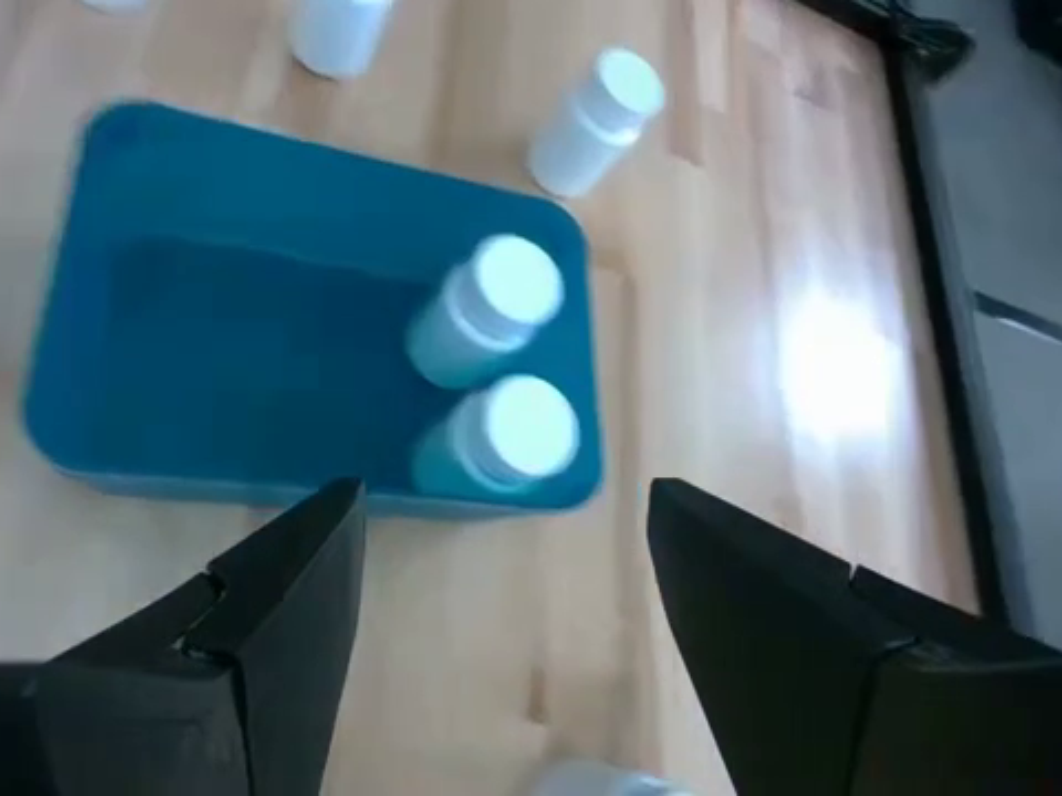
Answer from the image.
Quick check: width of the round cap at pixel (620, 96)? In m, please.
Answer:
Maybe 0.035 m.
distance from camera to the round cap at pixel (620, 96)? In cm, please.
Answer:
About 32.8 cm.
